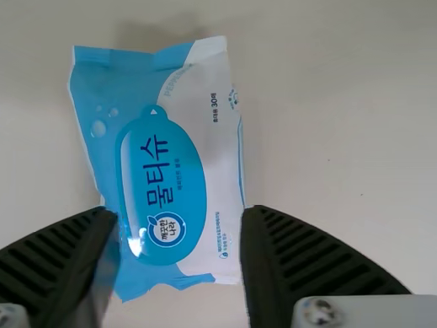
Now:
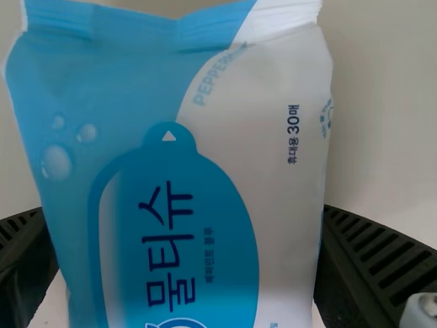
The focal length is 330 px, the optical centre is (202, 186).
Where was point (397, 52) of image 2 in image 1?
[286, 64]
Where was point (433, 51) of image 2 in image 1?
[307, 62]
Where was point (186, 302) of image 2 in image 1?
[168, 202]
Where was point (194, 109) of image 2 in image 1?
[165, 98]
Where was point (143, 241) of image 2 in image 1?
[143, 167]
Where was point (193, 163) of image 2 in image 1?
[166, 125]
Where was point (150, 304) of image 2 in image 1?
[149, 204]
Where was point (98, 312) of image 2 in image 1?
[122, 209]
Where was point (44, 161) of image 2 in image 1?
[91, 129]
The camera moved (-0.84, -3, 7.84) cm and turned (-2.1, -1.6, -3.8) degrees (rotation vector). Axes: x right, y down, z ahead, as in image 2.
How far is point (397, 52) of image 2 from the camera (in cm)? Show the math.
In image 1: (286, 64)
Lens distortion: small
Without the rotation = (286, 64) rotated by (2.1, 1.6, 3.8) degrees = (306, 55)
Shift in x = 306 - 397 = -91 px
Pixels from centre = 306 - 202 = 104 px
Depth = (focal length * move right - pixels from centre * move ahead) / shift = (330 * (-0.84) - 104 * 7.84) / (-91) = (-277.2 - 815.36) / (-91) = -1092.56 / (-91) = 12.0 cm
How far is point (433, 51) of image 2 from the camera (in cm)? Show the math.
In image 1: (307, 62)
Lens distortion: small
Without the rotation = (307, 62) rotated by (2.1, 1.6, 3.8) degrees = (327, 54)
Shift in x = 327 - 433 = -106 px
Pixels from centre = 327 - 202 = 125 px
Depth = (focal length * move right - pixels from centre * move ahead) / shift = (330 * (-0.84) - 125 * 7.84) / (-106) = (-277.2 - 980) / (-106) = -1257.2 / (-106) = 11.9 cm
